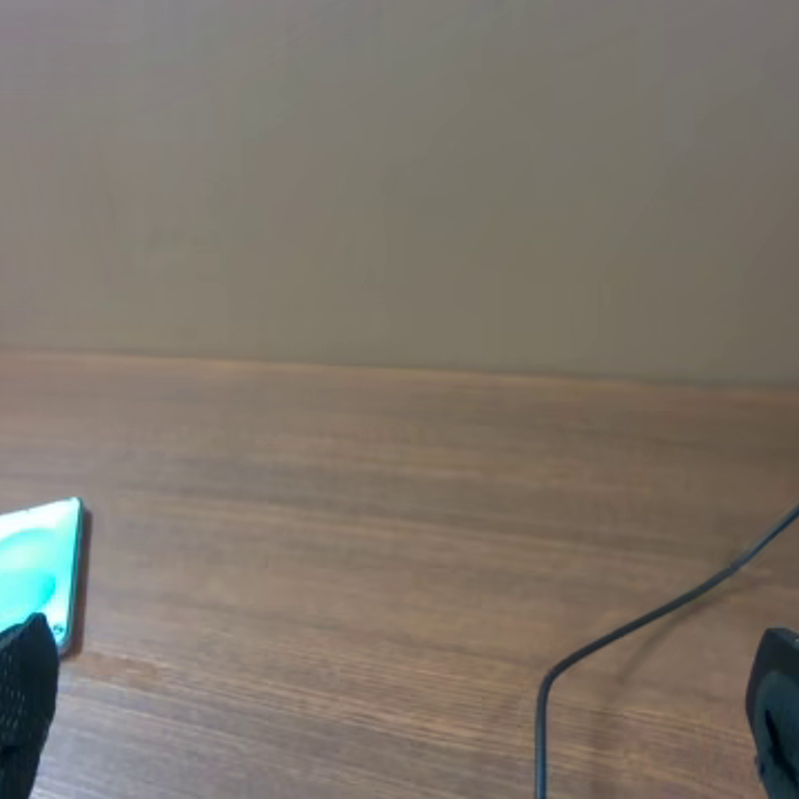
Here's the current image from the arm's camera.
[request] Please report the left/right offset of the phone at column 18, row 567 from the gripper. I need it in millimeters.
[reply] 224 mm to the left
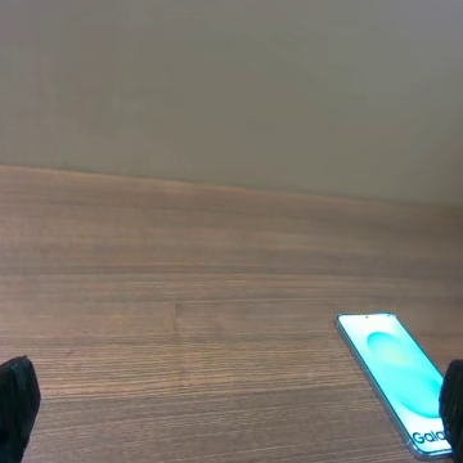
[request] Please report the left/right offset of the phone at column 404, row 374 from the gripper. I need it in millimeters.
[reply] 135 mm to the right
